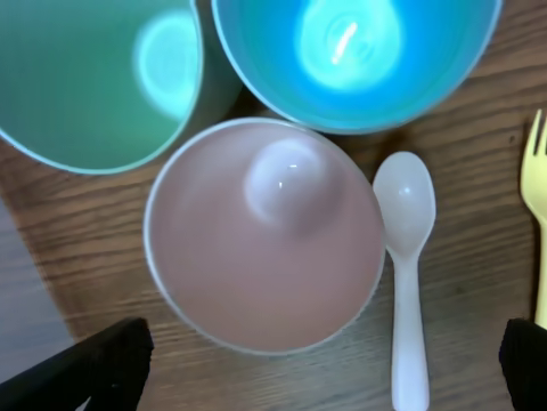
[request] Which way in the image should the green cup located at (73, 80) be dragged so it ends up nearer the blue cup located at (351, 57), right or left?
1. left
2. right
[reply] 2.
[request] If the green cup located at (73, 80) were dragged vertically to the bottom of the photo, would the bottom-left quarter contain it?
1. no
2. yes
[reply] 2.
